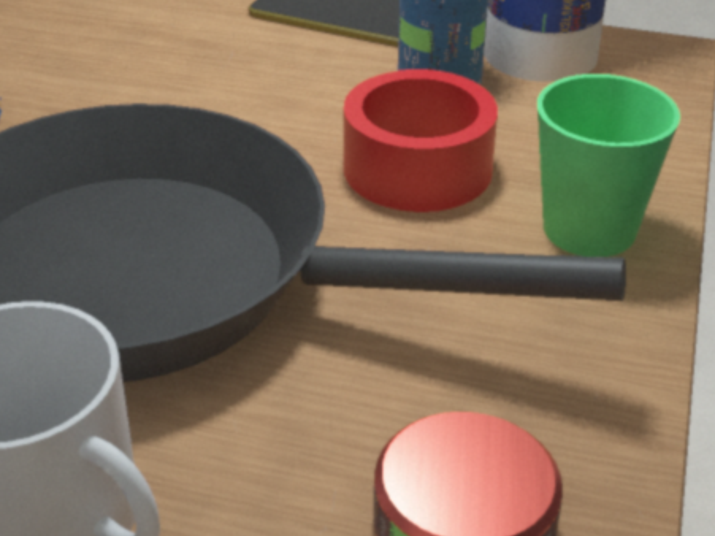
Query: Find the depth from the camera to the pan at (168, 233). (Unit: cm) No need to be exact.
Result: ~73cm.
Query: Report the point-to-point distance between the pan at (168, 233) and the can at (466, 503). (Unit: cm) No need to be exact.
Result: ~29cm.
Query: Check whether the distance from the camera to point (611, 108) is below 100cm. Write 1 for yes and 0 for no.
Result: 1
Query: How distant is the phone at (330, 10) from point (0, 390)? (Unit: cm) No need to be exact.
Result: ~50cm.
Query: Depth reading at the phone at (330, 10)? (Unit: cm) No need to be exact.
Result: ~97cm.
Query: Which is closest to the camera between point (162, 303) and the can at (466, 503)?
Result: The can at (466, 503).
